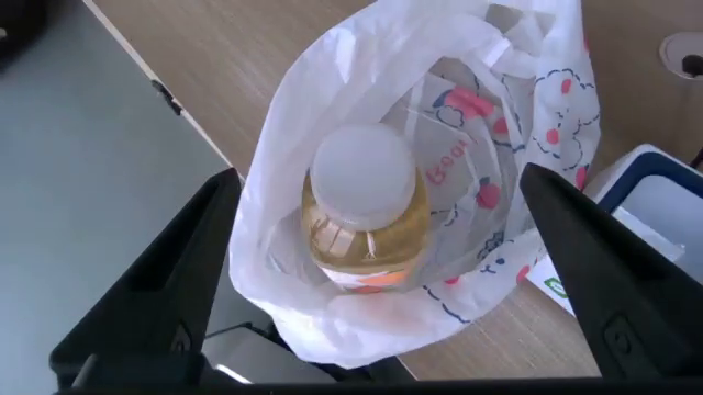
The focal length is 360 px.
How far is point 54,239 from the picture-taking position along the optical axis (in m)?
1.051

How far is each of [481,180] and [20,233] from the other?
1.357 m

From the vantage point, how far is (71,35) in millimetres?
1422

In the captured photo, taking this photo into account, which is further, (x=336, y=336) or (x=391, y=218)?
(x=336, y=336)

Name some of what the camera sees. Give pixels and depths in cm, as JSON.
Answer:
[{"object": "pink-printed packet", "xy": [467, 165], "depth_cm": 31.4}]

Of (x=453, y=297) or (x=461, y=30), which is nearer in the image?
(x=453, y=297)

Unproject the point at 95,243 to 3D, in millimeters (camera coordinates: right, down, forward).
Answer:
(-748, 137, 1050)

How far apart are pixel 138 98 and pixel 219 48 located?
42.40 inches

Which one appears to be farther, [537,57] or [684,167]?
[537,57]

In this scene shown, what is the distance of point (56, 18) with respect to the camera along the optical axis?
1459 mm

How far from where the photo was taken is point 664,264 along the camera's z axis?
7.7 cm

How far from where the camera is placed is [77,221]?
42.21 inches

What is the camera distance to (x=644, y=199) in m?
0.228

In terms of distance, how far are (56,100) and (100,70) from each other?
18.4cm

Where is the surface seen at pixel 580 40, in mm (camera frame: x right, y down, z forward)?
(173, -117, 263)

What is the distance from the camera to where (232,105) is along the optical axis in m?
0.362

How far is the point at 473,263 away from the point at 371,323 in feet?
0.365

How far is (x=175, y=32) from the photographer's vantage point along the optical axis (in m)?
0.411
